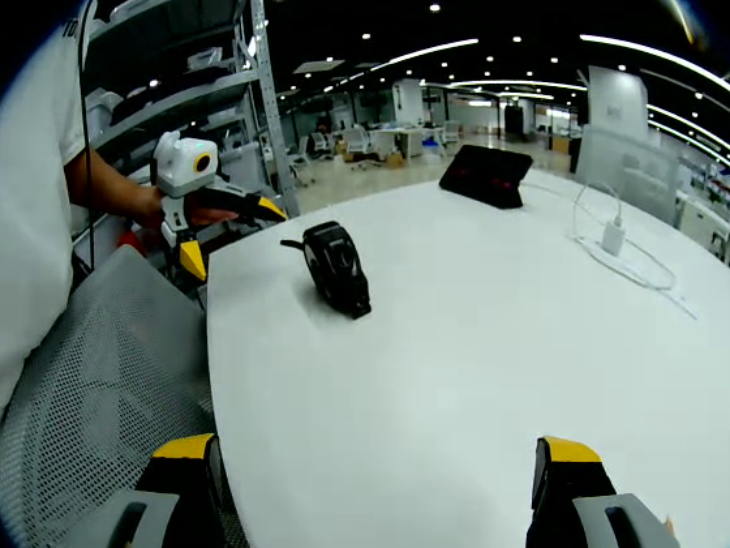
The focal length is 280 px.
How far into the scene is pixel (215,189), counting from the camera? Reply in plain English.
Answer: Approximately 32.3 cm.
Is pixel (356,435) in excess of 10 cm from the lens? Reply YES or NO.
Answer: YES
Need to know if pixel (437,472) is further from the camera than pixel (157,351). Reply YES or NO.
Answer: NO
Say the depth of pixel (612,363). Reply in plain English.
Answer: Estimated at 17.6 cm.
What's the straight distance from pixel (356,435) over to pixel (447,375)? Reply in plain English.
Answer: About 9.0 cm apart.
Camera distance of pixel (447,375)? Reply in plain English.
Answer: 21.1 cm or so.
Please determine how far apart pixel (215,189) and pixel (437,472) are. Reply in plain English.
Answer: About 39.4 cm.
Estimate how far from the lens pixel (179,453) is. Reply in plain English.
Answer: Approximately 7.2 cm.
